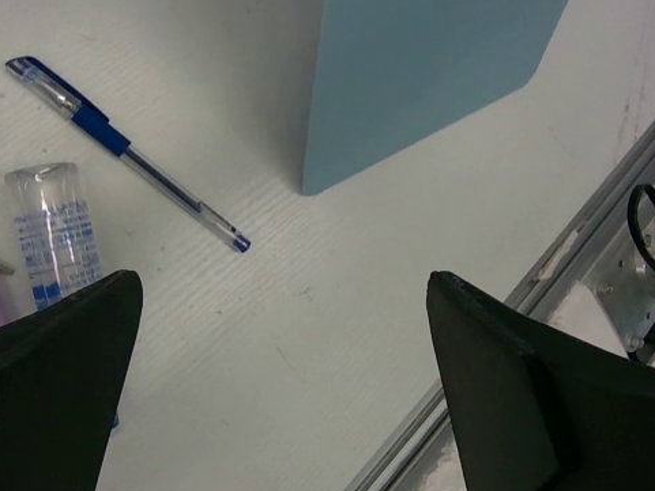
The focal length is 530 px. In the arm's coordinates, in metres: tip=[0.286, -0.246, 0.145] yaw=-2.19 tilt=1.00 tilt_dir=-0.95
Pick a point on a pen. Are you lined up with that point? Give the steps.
Pen: pixel (68, 101)
Going straight down, the gripper lands at: (167, 262)
Gap right in the picture ≈ -0.049 m
Gap up in the picture ≈ 0.081 m
Picture right, in the arm's axes = (cos(yaw), sin(yaw)) = (cos(-2.19), sin(-2.19)) = (-0.580, -0.814)
Picture up, in the arm's axes = (-sin(yaw), cos(yaw)) = (0.814, -0.580)
Move = gap right × picture right + gap up × picture up = -0.049 × (-0.580, -0.814) + 0.081 × (0.814, -0.580) = (0.094, -0.007) m
Target = tip + move = (0.286, -0.246) + (0.094, -0.007) = (0.380, -0.253) m
Length of the move = √(0.094² + (-0.007)²) = 0.094 m
Lined up (within 0.02 m)? 0.094 ≥ 0.02, so no
